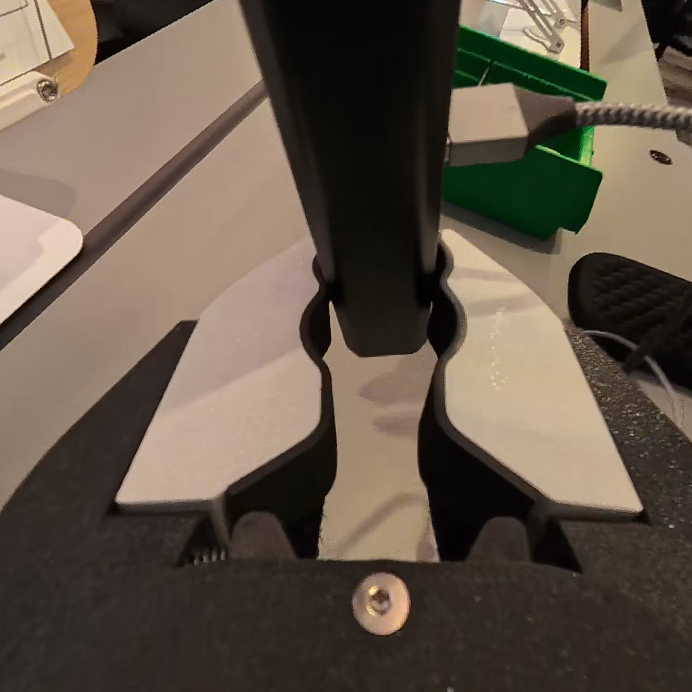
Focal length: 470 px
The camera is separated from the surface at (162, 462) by 0.073 m.
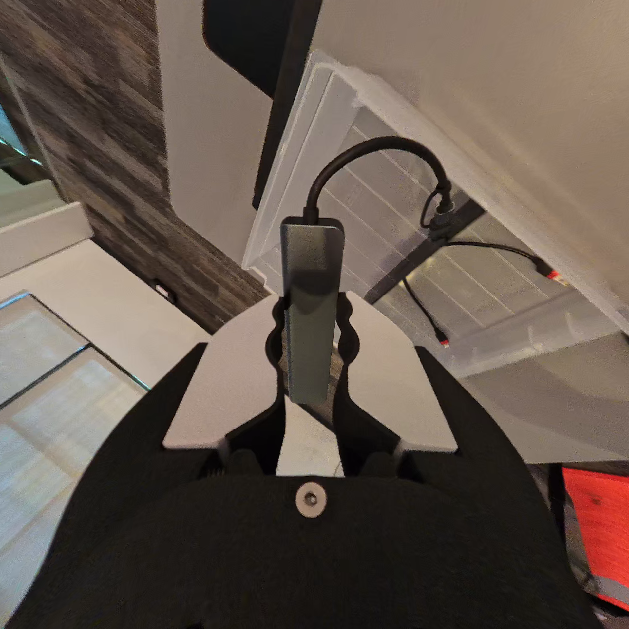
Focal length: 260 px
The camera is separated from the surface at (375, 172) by 0.270 m.
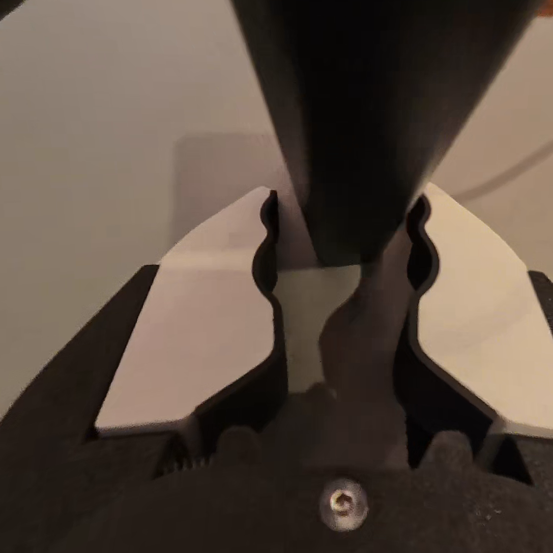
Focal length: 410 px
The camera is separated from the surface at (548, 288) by 0.080 m.
